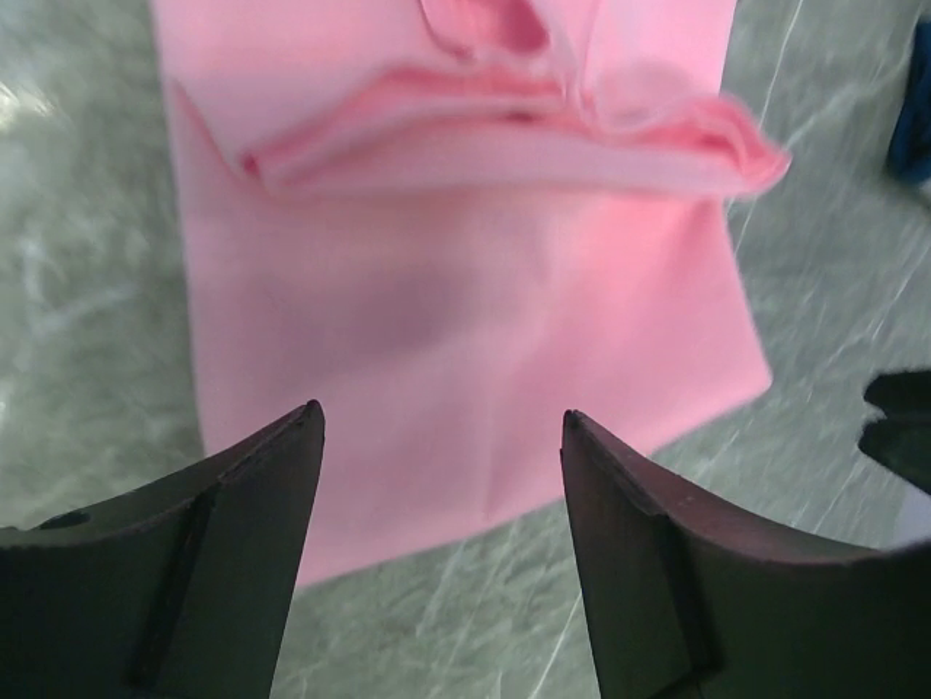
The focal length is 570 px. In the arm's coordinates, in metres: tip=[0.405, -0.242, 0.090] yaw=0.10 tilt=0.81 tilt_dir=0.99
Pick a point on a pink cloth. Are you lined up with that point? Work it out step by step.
Pink cloth: pixel (454, 222)
Spot straight below the gripper: (343, 357)
Gap right in the picture ≈ 0.042 m
Gap up in the picture ≈ 0.046 m
Picture right, in the arm's axes = (cos(yaw), sin(yaw)) = (cos(0.10), sin(0.10)) = (0.995, 0.100)
Picture up, in the arm's axes = (-sin(yaw), cos(yaw)) = (-0.100, 0.995)
Move = gap right * picture right + gap up * picture up = 0.042 * (0.995, 0.100) + 0.046 * (-0.100, 0.995) = (0.037, 0.050) m
New position = tip + move = (0.405, -0.242) + (0.037, 0.050) = (0.442, -0.192) m
Length of the move = sqrt(0.037^2 + 0.050^2) = 0.062 m
Lined up (within 0.02 m)? 0.062 >= 0.02, so no
